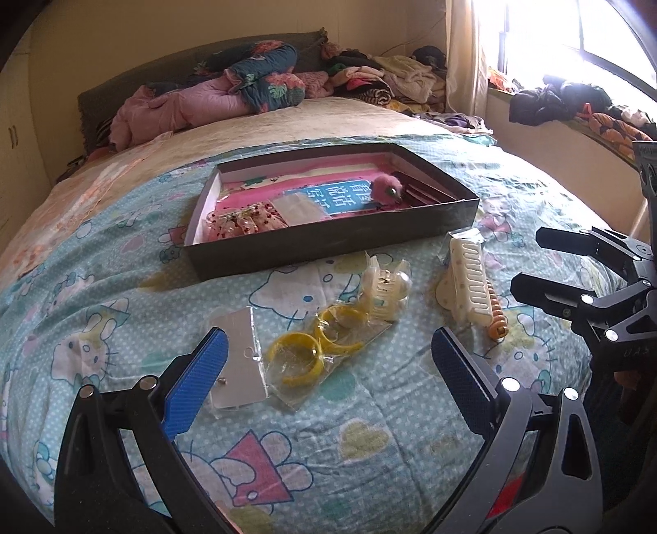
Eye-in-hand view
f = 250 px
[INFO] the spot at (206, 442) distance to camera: 11.2 cm
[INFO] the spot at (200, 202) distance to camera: 26.0 cm
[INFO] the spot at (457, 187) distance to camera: 27.3 cm
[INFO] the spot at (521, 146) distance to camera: 124.0 cm
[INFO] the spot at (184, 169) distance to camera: 44.2 cm
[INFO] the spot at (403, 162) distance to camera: 37.9 cm
